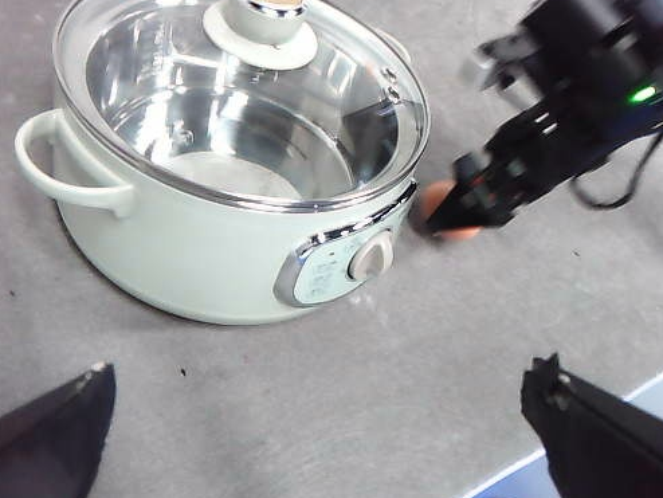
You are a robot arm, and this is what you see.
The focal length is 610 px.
Question: Please report the distance between the lens and the pot at x=192, y=250. A rough figure will do.
Answer: The depth is 14 in.

Question: Depth reading at the egg at x=432, y=199? A rough figure will do.
Answer: Roughly 21 in from the viewpoint.

Question: Report the depth value at the surface at x=597, y=133. A rough figure will do.
Answer: Depth: 16 in.

Question: Guess how far the lid at x=153, y=83 is from the lens. A rough figure will do.
Answer: The lid at x=153, y=83 sits about 18 in away.

Question: Would you say the surface at x=116, y=440 or the surface at x=93, y=395 is farther from the camera?
Answer: I think the surface at x=116, y=440.

Question: For the log: distance between the pot at x=192, y=250 and the surface at x=58, y=293? A rough figure will do.
Answer: Approximately 5 in.

Question: How far back from the lens is the surface at x=7, y=322? A rough figure will do.
Answer: Around 15 in.

Question: The surface at x=576, y=12 — depth? A rough figure will do.
Answer: 15 in or so.

